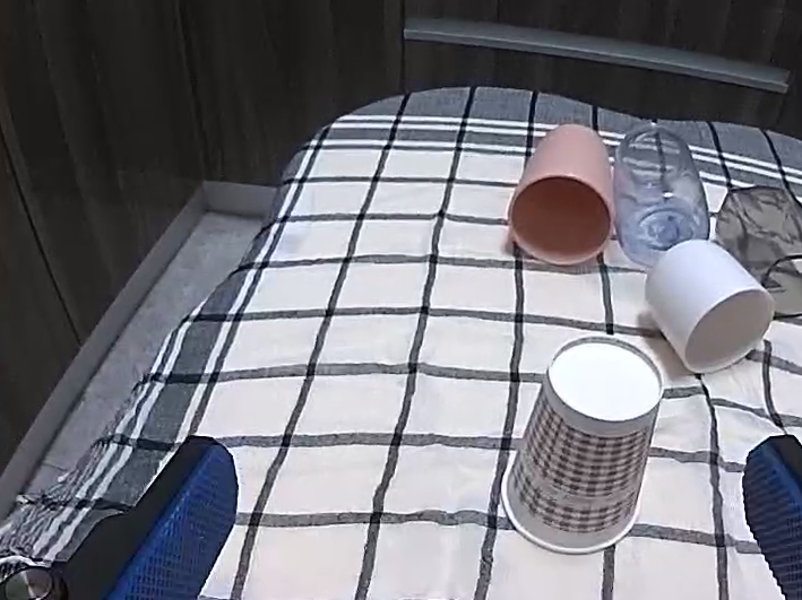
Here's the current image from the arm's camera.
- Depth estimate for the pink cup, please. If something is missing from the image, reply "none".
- About 49.8 centimetres.
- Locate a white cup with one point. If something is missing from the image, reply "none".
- (706,302)
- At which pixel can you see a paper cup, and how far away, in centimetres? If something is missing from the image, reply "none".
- (588,448), 28.4 centimetres
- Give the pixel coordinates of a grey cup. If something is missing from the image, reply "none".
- (775,250)
